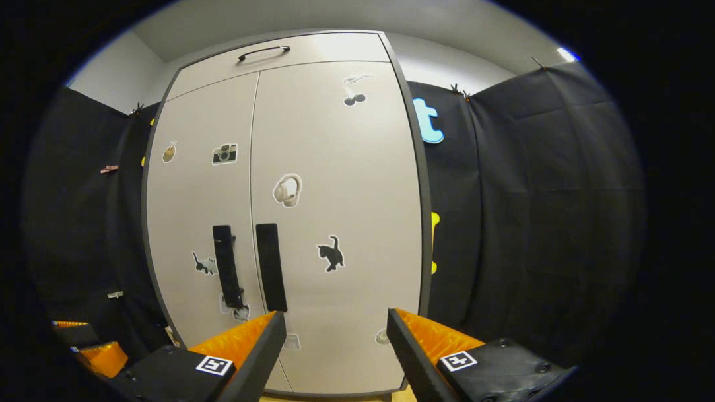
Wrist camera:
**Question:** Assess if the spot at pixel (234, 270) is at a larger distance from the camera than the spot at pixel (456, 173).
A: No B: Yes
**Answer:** A

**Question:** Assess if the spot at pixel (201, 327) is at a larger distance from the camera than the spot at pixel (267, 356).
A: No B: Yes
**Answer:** B

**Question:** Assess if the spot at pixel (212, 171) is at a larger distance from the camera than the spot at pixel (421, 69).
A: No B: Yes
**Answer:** A

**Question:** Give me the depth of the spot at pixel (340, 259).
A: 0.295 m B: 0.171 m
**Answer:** A

